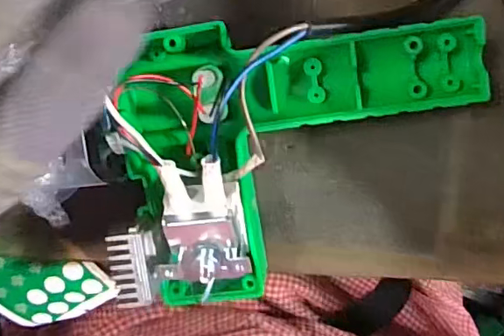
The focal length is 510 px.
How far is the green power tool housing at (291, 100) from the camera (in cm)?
21.6
